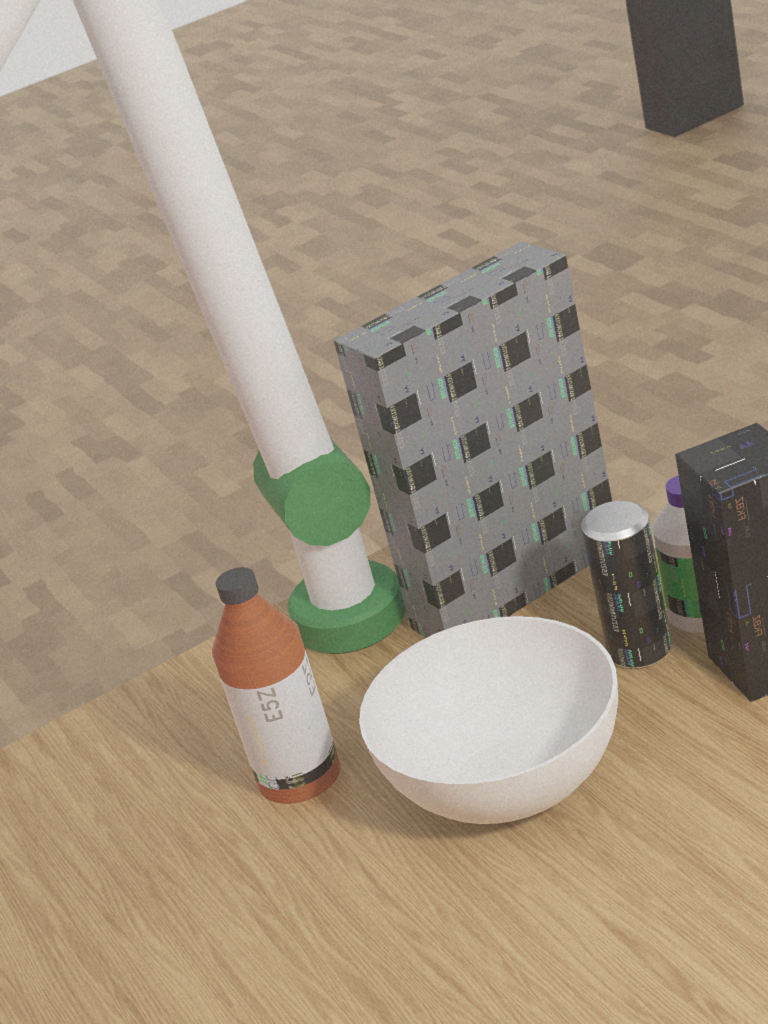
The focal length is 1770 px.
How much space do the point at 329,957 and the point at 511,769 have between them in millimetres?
214

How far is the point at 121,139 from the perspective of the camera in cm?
500.2

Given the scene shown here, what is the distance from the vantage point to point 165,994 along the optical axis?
4.105 ft

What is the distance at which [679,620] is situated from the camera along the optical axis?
146.6 centimetres

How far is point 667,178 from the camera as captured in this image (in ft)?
12.767

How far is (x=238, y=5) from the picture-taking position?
19.479ft

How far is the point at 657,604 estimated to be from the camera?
4.635 ft

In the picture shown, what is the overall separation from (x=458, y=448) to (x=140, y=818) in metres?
0.393

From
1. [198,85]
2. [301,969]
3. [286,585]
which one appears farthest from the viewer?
[198,85]

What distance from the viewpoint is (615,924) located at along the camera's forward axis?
1.210m

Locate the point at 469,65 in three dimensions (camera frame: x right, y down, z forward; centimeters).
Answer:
(23.4, -122.2, 485.6)

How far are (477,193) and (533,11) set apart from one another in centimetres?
130.9

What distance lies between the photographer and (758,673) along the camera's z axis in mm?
1361

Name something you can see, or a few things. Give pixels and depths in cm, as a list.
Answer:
- bottle (272, 694): 134.0 cm
- bowl (492, 717): 140.7 cm

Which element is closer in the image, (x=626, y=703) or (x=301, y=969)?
(x=301, y=969)

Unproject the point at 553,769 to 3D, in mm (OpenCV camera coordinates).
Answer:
(119, 181, 1245)

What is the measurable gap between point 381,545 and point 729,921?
173.0 cm

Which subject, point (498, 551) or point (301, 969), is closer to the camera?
point (301, 969)
